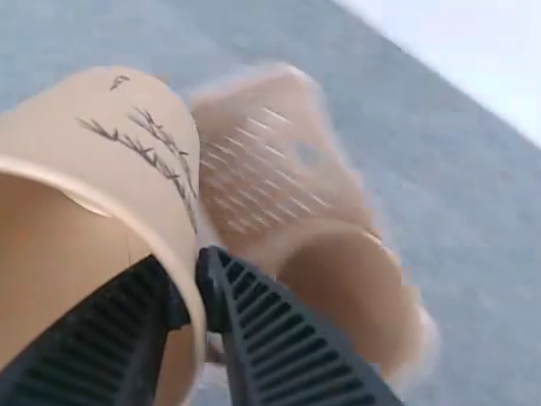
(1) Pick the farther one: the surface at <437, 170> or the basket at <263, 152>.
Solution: the surface at <437, 170>
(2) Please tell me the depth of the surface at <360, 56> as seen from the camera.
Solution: 46.7 cm
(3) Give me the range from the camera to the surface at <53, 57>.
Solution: 34.9 cm
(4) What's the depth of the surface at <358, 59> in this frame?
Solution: 46.5 cm
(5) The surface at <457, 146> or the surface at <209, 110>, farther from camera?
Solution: the surface at <457, 146>
